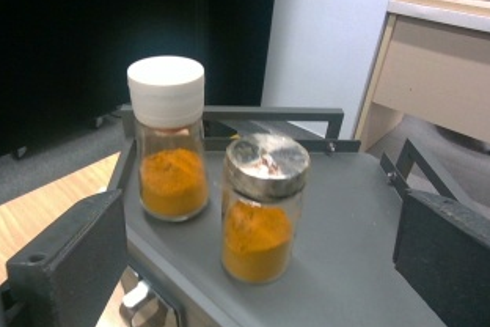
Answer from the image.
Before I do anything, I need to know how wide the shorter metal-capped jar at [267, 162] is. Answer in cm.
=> 5.5 cm
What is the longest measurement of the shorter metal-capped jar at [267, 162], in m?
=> 0.113 m
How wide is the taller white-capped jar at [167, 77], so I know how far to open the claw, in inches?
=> 2.1 in
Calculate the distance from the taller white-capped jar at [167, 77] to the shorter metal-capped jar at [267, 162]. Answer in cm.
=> 9.6 cm
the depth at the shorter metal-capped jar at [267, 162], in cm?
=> 21.9 cm
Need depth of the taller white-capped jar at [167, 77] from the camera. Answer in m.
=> 0.244 m
